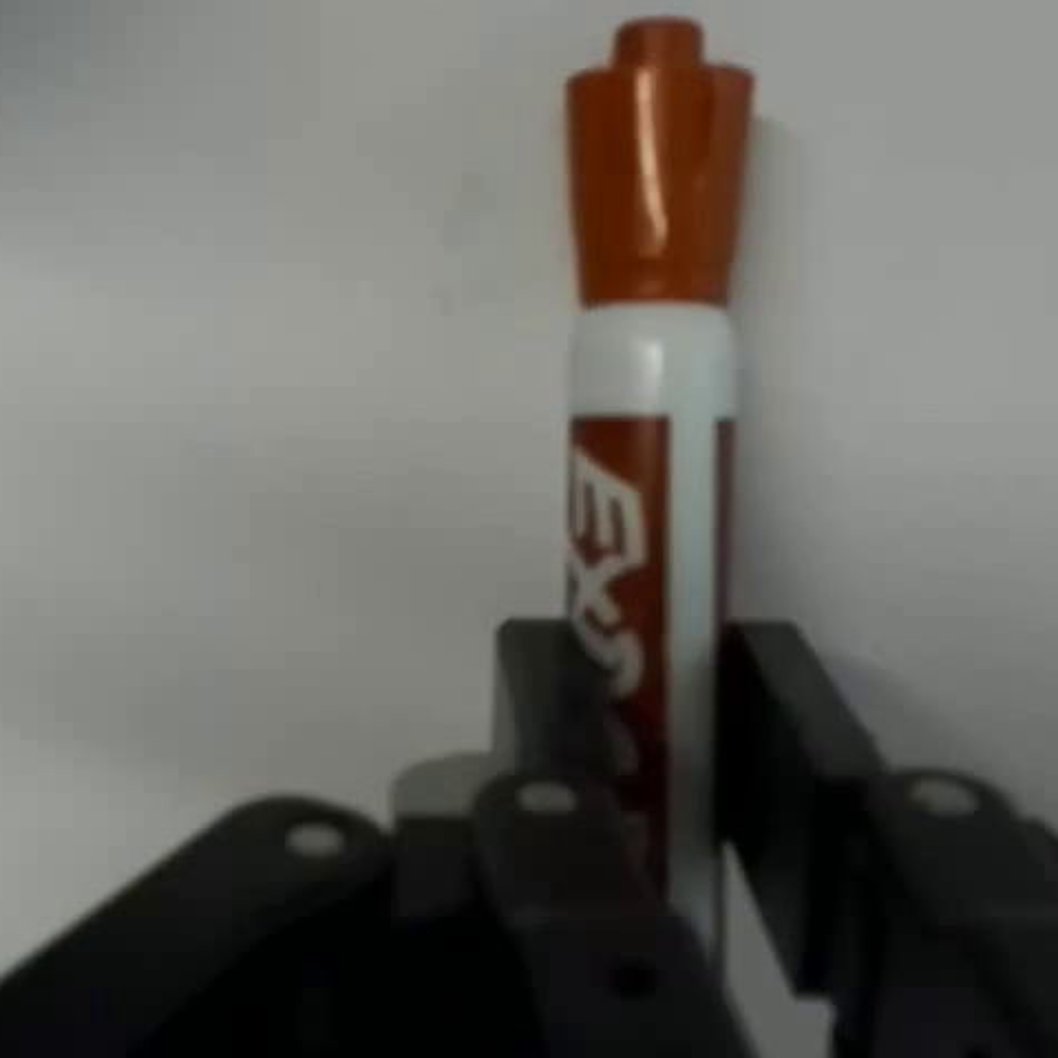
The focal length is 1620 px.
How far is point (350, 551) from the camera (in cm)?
18.6
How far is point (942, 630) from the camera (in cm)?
18.5
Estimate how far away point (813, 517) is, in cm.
18.2
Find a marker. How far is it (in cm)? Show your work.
Location: (657, 111)
Opposite edges: (571, 481), (728, 487)
Span in the image = √((728 − 571)² + (487 − 481)²) = 157 px
True span ≈ 1.6 cm
Depth = focal length × true span / span in the image = 1620 × 1.6 / 157 = 16.5 cm
